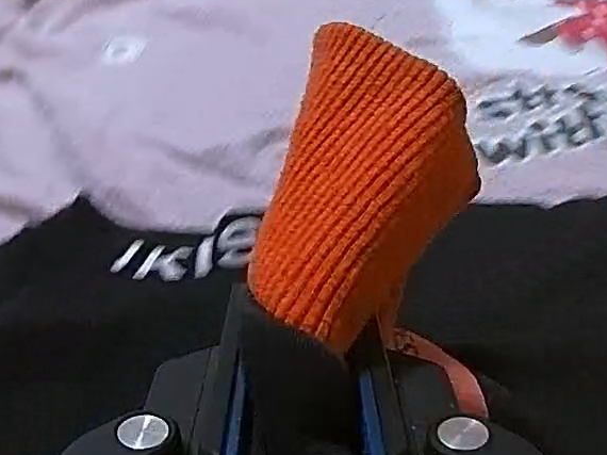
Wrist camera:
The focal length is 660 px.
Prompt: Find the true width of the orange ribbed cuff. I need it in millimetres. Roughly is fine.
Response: 29

